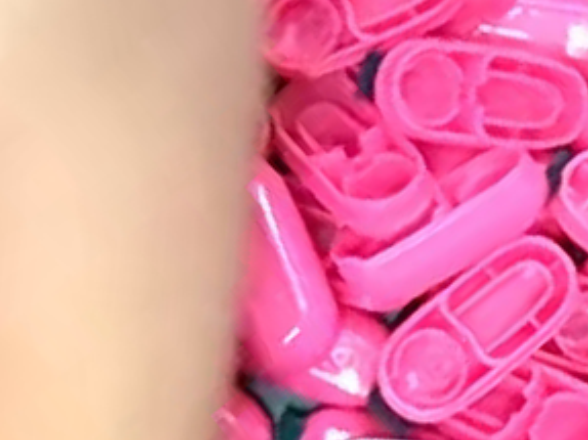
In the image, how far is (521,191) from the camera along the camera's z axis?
0.197 metres

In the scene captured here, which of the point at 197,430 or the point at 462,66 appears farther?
the point at 462,66

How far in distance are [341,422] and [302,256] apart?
0.027 meters

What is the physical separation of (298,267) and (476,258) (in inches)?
1.06

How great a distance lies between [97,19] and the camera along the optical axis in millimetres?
147

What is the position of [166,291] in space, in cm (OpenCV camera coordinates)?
(-1.5, 0.8, 15.4)

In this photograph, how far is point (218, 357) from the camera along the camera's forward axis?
0.162m

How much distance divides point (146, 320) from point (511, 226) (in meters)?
0.068

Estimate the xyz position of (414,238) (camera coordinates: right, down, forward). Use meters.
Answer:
(0.018, 0.003, 0.197)

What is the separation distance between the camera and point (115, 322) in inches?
5.88

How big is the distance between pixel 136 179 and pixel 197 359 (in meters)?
0.024

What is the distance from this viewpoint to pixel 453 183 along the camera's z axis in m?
0.201

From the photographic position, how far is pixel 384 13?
20.4 cm

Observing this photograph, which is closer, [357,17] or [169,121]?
[169,121]

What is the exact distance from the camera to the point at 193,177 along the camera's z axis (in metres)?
0.158

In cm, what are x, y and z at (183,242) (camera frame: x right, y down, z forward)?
(-1.3, 0.3, 15.6)

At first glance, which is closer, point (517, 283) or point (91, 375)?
point (91, 375)

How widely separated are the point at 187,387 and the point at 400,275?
0.051 meters

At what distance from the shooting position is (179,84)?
15.6cm

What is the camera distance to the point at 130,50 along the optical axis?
15.0cm

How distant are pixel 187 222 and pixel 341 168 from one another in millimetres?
48
